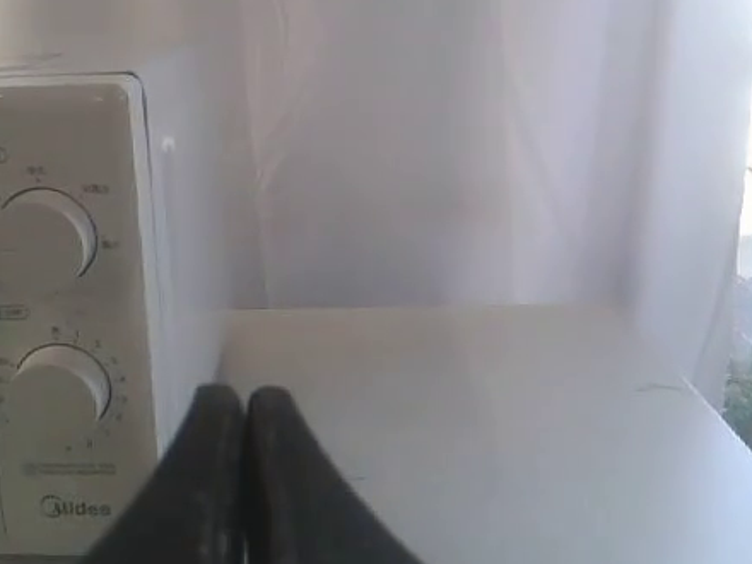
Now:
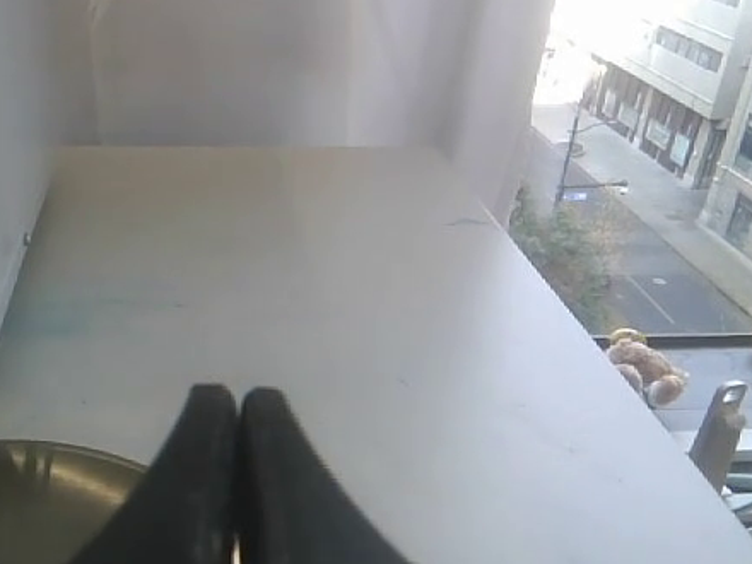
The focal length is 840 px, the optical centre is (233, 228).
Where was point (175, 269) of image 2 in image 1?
[349, 437]
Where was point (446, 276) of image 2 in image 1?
[643, 449]
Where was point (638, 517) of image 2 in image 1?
out of view
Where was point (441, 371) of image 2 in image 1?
[647, 561]
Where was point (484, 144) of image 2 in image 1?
[671, 299]
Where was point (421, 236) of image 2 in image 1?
[609, 404]
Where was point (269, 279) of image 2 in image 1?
[447, 450]
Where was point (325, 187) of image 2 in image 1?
[499, 348]
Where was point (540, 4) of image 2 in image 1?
[720, 156]
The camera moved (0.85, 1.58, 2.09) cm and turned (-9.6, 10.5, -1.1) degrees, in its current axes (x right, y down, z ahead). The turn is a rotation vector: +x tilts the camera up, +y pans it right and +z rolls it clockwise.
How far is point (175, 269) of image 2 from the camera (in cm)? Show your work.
In image 1: (349, 437)
Lens distortion: small
Without the rotation = (349, 437) rotated by (9.6, -10.5, 1.1) degrees = (190, 291)
Disparity in y = 291 - 269 = 22 px
Pixels from centre = 291 - 228 = 63 px
Depth = (focal length * move down - pixels from centre * move ahead) / disparity = (840 * 1.58 - 63 * 2.09) / 22 = (1327.2 - 131.67) / 22 = 1195.53 / 22 = 54.3 cm
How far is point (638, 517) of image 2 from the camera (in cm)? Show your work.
In image 1: out of view, so can't triangulate
Depth ~ 35.5 cm
